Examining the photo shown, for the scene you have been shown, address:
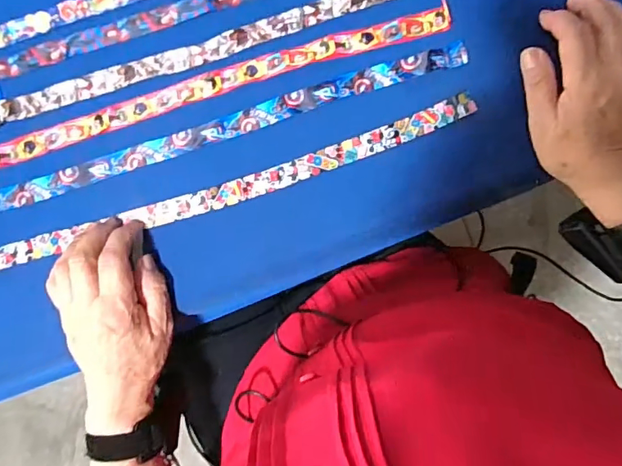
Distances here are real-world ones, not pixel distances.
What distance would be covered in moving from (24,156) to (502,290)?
473 mm

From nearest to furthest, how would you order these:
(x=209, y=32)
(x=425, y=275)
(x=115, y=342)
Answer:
(x=115, y=342) < (x=209, y=32) < (x=425, y=275)

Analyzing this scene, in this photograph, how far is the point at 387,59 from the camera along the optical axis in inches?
16.75

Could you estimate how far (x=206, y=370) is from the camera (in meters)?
0.522

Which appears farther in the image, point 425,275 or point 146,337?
point 425,275

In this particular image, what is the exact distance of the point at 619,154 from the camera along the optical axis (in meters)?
0.379

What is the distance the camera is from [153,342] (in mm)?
410

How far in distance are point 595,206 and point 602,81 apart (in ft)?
0.325

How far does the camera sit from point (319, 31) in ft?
1.409

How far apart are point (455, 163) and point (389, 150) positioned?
64mm

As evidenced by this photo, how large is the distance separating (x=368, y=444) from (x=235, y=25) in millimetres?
359

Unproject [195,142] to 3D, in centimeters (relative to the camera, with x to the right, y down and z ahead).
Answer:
(-10.4, -8.3, 43.4)

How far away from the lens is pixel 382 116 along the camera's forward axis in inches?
16.71

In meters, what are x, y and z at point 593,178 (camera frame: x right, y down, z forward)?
(0.225, -0.044, 0.381)

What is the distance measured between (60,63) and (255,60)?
18.0 centimetres

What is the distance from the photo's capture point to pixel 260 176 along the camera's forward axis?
42.9 cm

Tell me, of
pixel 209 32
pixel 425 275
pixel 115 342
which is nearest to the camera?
pixel 115 342

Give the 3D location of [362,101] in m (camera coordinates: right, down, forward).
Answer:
(0.046, -0.118, 0.425)

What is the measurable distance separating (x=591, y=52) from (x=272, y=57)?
262 mm

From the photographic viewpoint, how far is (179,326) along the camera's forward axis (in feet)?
1.621

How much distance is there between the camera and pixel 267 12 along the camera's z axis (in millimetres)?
431

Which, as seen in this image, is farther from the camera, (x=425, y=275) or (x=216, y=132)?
(x=425, y=275)

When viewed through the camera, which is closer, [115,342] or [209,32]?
[115,342]
